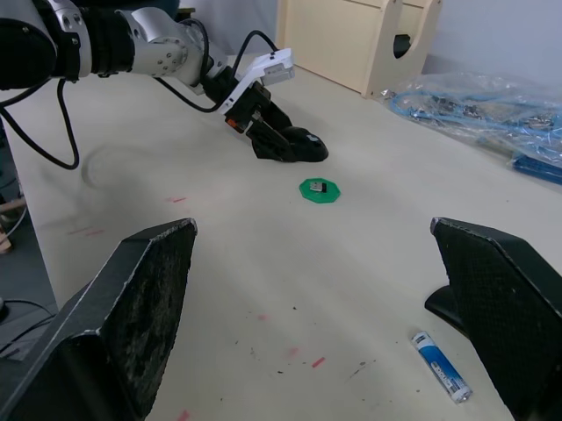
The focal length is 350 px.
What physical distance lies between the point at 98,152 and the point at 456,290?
1.476ft

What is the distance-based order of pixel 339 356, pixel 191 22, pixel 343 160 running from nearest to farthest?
pixel 339 356 < pixel 191 22 < pixel 343 160

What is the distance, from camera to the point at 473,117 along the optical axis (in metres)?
0.58

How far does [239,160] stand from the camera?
0.45m

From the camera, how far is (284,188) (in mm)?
408

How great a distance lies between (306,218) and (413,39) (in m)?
0.53

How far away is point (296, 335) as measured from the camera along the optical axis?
0.25 m

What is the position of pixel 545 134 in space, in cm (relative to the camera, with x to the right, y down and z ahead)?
(40.1, -10.8, 50.6)

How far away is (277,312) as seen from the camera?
0.27 metres

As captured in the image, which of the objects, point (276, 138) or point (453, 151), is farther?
point (453, 151)

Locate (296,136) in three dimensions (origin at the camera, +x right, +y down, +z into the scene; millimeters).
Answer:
(23, -93, 455)

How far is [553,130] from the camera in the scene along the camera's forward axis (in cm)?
50.7

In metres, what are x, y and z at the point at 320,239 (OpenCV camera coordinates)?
(0.041, 0.033, 0.340)

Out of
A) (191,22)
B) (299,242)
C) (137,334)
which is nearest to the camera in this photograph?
(137,334)

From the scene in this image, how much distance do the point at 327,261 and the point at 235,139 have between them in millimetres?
255

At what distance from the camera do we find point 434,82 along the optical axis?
0.68 metres

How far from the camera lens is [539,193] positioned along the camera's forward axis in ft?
1.48

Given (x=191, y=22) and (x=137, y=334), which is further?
(x=191, y=22)

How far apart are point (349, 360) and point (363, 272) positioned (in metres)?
0.09

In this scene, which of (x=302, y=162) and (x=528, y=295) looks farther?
(x=302, y=162)

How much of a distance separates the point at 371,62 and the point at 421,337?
1.799 feet

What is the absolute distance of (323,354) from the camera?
0.795 ft

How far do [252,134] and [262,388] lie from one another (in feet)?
0.99
